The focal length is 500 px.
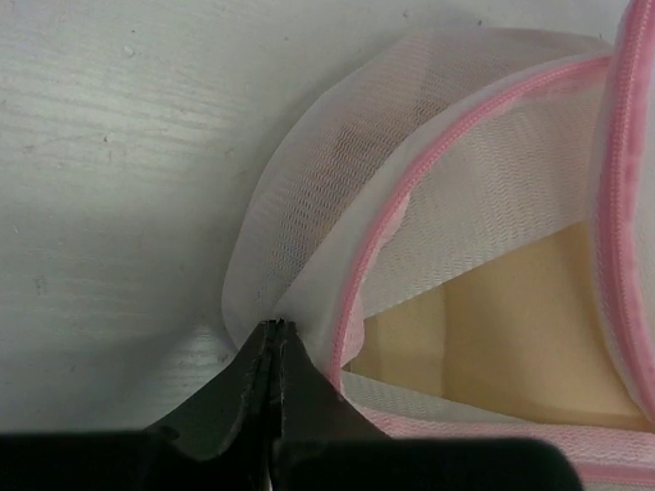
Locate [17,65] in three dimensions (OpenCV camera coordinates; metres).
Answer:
(-0.078, -0.045, 0.121)

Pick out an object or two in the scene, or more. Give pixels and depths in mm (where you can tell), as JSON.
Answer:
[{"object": "beige bra", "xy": [517, 338]}, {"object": "laundry bag", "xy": [323, 175], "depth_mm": 140}]

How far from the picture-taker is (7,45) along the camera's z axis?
0.393 feet

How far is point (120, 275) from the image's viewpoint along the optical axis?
14.1cm

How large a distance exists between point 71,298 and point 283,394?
0.076 metres

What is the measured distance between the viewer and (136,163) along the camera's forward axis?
140 mm

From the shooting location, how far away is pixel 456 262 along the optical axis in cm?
13.1

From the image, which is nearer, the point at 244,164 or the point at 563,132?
the point at 563,132

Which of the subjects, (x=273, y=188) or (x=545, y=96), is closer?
(x=545, y=96)

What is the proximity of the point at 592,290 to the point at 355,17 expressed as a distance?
0.119 meters

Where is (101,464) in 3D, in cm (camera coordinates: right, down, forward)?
(-1.5, 1.4, 3.2)

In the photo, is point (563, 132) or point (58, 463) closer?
point (58, 463)

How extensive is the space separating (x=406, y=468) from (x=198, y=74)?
140 mm

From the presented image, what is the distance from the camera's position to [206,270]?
15.6 cm

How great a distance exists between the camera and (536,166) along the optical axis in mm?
130

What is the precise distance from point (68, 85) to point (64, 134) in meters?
0.013

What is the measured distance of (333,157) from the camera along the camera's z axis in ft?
0.462

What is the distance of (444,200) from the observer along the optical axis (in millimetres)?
128
